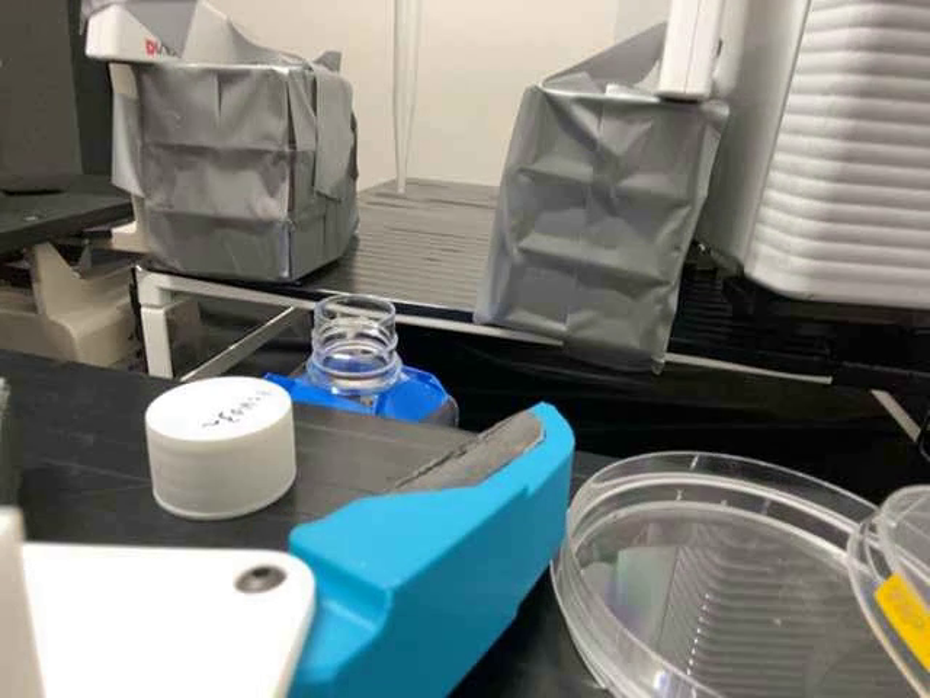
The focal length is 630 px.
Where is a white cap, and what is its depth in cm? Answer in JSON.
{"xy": [220, 447], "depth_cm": 15.9}
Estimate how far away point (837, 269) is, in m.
0.250
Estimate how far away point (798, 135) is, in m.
0.253
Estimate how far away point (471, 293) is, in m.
0.375
